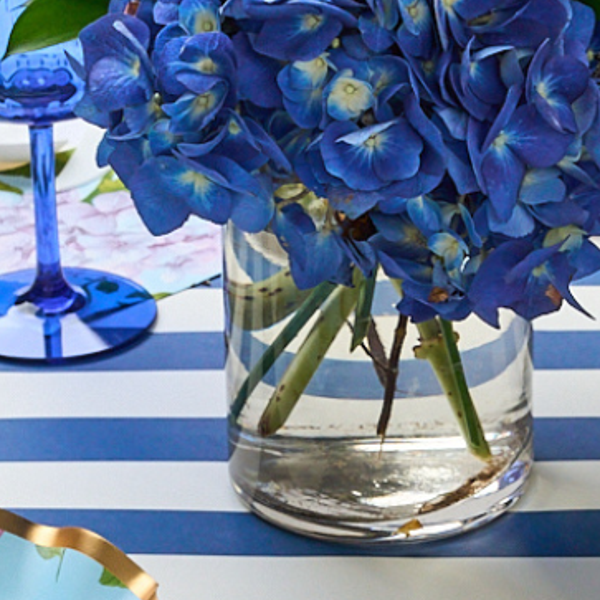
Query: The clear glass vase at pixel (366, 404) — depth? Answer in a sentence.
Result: The depth at the clear glass vase at pixel (366, 404) is 1.157 meters.
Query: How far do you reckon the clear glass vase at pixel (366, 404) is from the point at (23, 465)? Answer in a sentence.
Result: The distance separating the clear glass vase at pixel (366, 404) and the point at (23, 465) is roughly 0.140 meters.
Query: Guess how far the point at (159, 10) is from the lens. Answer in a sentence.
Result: The point at (159, 10) appears at a camera distance of 1.023 meters.
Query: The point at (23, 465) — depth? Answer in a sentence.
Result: The camera's distance to the point at (23, 465) comes out to 1.218 meters.
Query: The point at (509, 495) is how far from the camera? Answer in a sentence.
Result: The photo places the point at (509, 495) at a depth of 1.190 meters.
